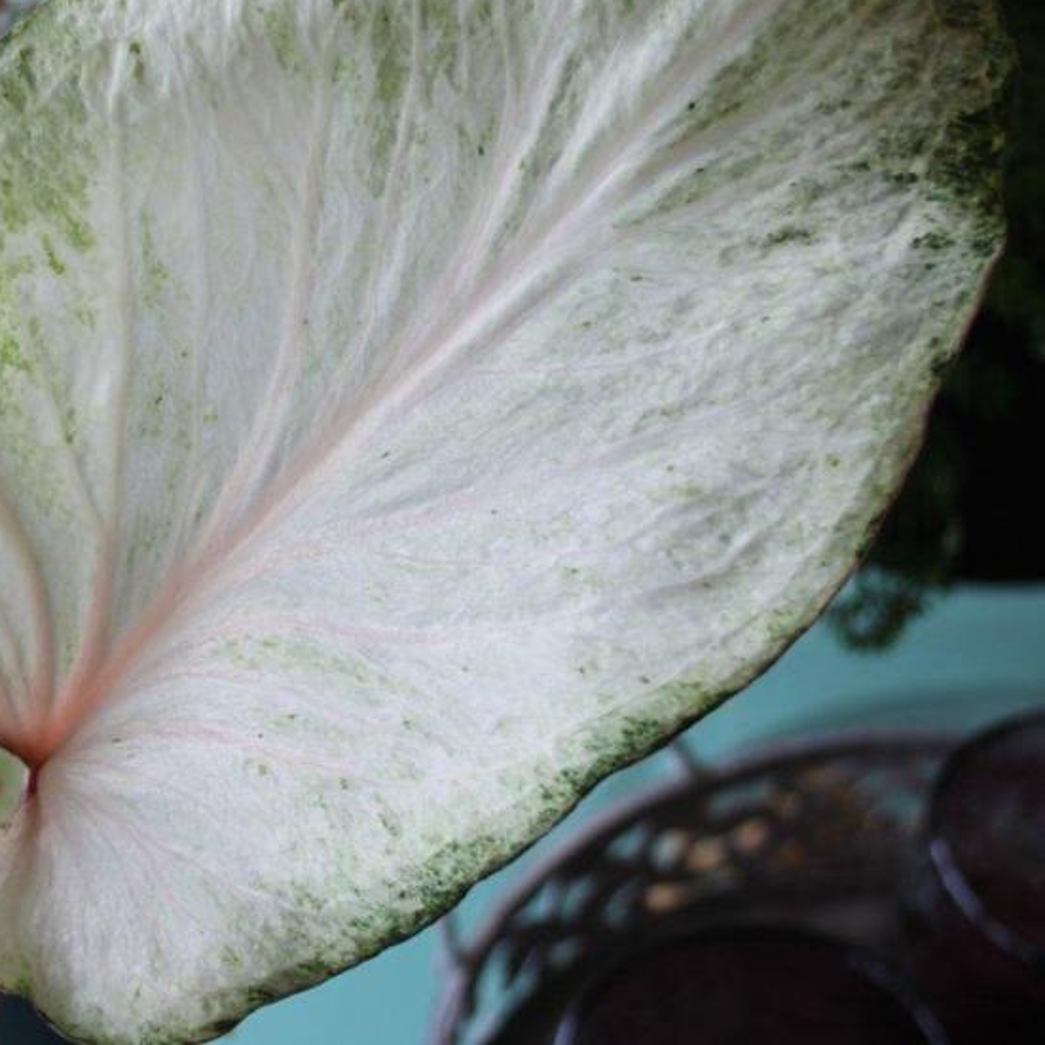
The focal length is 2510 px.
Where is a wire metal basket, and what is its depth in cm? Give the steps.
Position in the image: (700, 873)
Opposite edges: (446, 983), (951, 744)
Apparent size = sqrt((951 - 446)**2 + (983 - 744)**2) = 559 px
True size ~ 21.0 cm
Depth = focal length * true size / apparent size = 2510 * 21.0 / 559 = 94.3 cm
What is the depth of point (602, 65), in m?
0.569
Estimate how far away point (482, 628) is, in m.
0.573
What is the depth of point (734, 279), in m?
0.563
